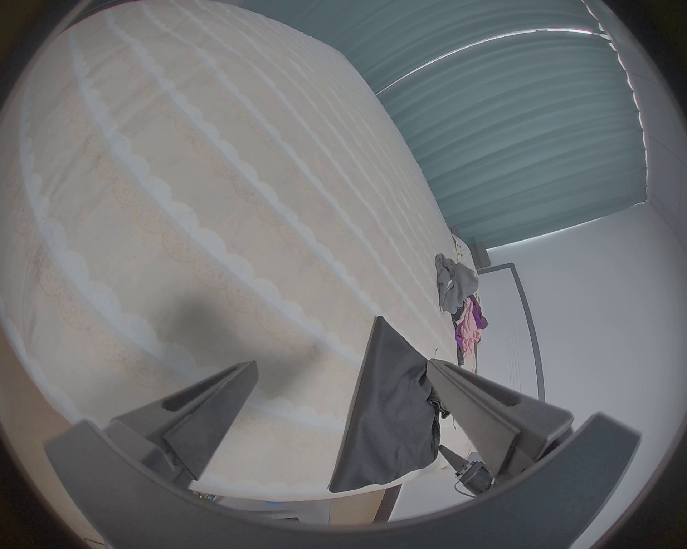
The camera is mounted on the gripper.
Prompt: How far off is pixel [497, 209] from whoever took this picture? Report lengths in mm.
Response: 1275 millimetres

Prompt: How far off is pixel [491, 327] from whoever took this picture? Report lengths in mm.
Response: 1076 millimetres

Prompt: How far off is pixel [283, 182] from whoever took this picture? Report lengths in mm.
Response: 180 millimetres

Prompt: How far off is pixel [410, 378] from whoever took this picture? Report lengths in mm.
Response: 272 millimetres

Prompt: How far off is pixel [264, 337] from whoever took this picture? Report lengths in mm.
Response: 132 millimetres

